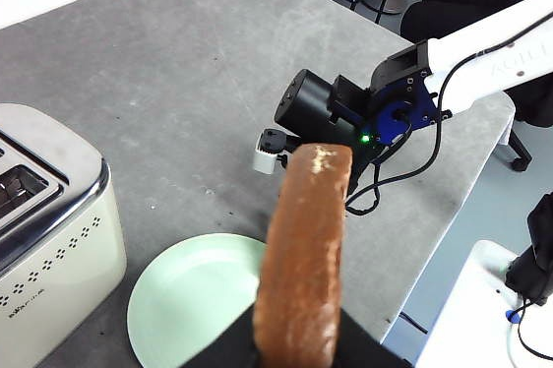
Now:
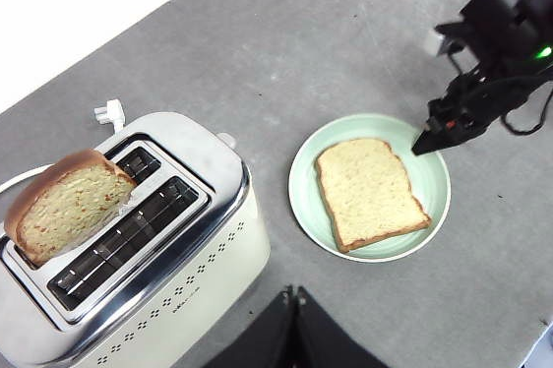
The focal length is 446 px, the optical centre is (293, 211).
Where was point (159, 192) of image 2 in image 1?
[0, 183]
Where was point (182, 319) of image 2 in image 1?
[20, 327]
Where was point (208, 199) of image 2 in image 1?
[59, 188]
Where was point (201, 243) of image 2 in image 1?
[49, 232]
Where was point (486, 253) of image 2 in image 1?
hidden
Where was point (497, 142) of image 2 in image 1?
hidden
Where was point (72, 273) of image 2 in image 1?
out of view
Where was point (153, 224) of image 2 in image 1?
out of view
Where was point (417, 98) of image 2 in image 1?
hidden
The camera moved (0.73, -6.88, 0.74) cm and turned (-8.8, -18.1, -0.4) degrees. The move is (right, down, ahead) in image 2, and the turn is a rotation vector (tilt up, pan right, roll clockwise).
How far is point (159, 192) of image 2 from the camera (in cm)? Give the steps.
In image 1: (0, 183)
Lens distortion: small
Without the rotation = (0, 183) rotated by (8.8, 18.1, 0.4) degrees = (169, 120)
Parallax in y = 120 − 192 = -72 px
Pixels from centre = 120 − 211 = -91 px
Depth = (focal length × move down − pixels from centre × move ahead) / parallax = (446 × (-6.88) − (-91) × 0.74) / (-72) = (-3068.48 − (-67.34)) / (-72) = -3001.14 / (-72) = 41.7 cm
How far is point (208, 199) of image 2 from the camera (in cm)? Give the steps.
In image 1: (59, 188)
Lens distortion: small
Without the rotation = (59, 188) rotated by (8.8, 18.1, 0.4) degrees = (216, 123)
Parallax in y = 123 − 199 = -76 px
Pixels from centre = 123 − 211 = -88 px
Depth = (focal length × move down − pixels from centre × move ahead) / parallax = (446 × (-6.88) − (-88) × 0.74) / (-76) = (-3068.48 − (-65.12)) / (-76) = -3003.36 / (-76) = 39.5 cm
